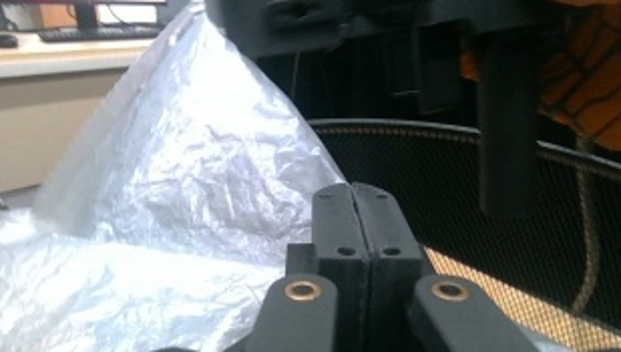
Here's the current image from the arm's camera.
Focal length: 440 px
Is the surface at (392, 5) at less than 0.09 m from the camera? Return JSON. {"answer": false}
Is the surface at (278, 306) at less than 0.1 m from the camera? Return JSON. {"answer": true}
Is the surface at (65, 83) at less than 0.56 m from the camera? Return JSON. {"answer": false}
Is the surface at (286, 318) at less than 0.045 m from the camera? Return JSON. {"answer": false}
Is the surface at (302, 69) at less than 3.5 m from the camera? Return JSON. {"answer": true}
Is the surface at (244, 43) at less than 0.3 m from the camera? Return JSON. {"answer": true}
